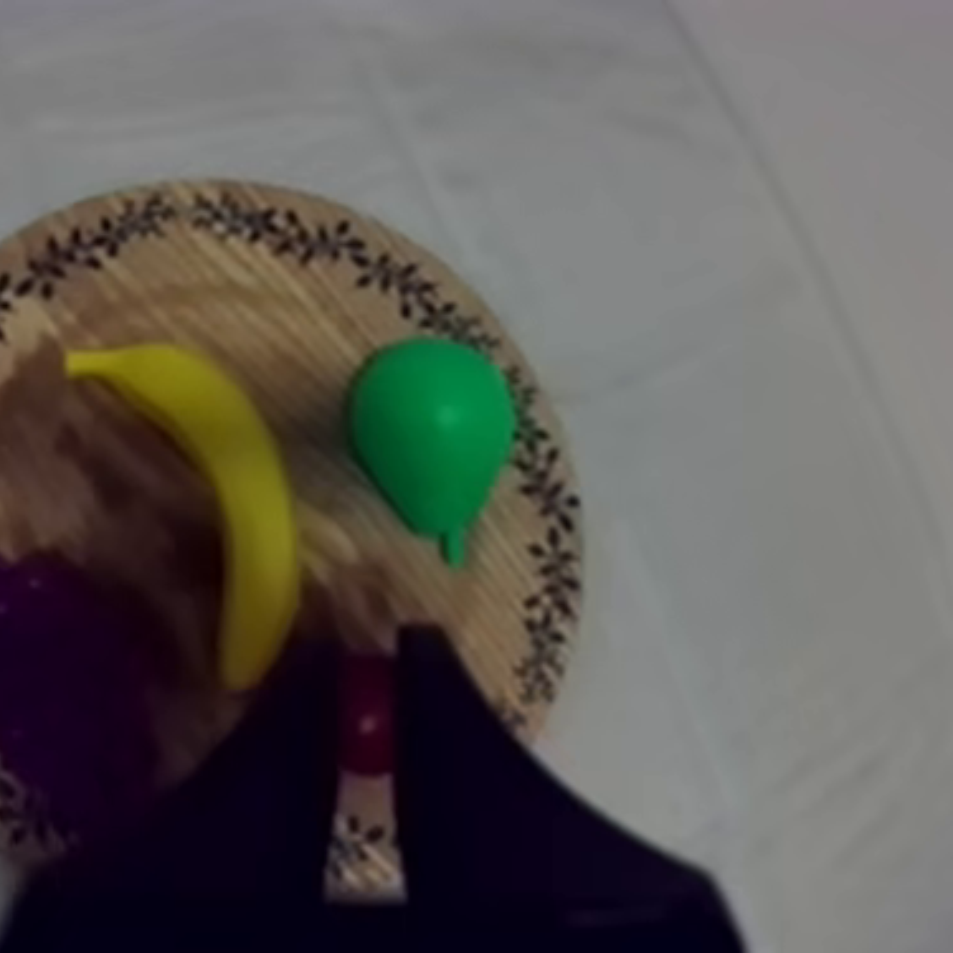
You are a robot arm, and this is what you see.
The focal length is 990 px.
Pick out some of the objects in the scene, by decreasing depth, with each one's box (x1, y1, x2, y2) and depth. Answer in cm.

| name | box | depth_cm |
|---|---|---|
| yellow toy banana | [66, 345, 302, 689] | 36.4 |
| green toy pear | [347, 337, 517, 568] | 36.2 |

